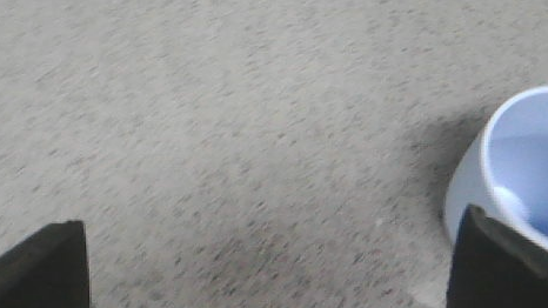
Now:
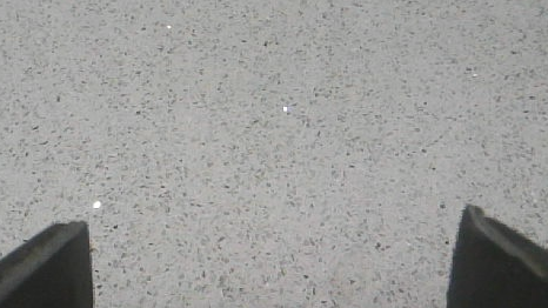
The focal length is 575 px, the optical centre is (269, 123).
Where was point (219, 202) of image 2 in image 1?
out of view
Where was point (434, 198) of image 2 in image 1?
out of view
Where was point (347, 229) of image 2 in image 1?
out of view
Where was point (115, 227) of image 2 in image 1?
out of view
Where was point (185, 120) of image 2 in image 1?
out of view
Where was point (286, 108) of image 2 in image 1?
out of view
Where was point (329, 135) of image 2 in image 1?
out of view
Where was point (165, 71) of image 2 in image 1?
out of view
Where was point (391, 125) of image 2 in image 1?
out of view
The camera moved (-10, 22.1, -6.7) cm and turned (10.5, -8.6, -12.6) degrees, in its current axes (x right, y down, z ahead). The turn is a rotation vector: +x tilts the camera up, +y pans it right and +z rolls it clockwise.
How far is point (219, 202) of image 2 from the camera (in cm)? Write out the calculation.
Same point in image 1: out of view, so can't triangulate
Depth: about 29.8 cm
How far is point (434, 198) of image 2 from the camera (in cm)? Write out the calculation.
Same point in image 1: out of view, so can't triangulate
Depth: about 29.7 cm
